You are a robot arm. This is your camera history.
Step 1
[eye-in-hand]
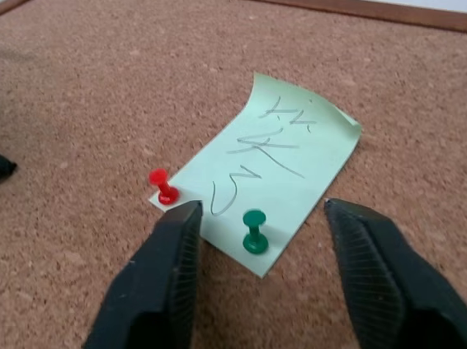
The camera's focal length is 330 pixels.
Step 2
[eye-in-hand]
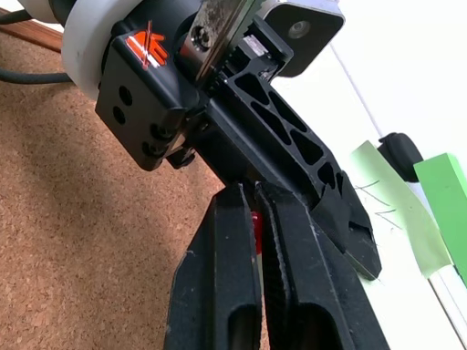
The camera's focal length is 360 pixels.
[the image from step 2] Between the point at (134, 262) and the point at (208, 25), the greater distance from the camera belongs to the point at (134, 262).
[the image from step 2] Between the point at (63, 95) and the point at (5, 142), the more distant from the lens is the point at (63, 95).
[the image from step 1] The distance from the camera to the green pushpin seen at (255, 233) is 9.9 cm.
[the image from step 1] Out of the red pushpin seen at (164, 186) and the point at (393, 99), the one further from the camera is the point at (393, 99).
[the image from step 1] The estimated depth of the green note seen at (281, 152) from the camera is 12.7 cm.
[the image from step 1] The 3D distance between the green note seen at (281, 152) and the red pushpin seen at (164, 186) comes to 4.7 cm.
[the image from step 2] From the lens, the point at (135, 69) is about 9.5 cm away.
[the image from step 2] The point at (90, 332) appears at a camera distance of 14.8 cm.
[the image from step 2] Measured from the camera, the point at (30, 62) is 19.6 cm away.
